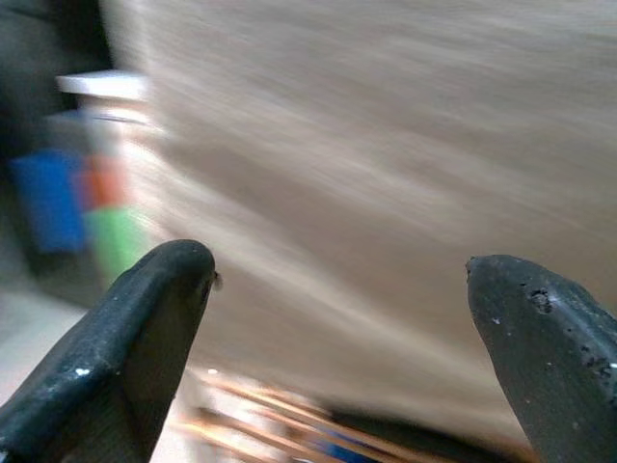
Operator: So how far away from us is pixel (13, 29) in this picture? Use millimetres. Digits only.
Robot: 831
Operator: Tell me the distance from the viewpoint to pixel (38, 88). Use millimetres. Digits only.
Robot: 870
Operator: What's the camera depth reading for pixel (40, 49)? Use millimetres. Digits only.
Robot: 857
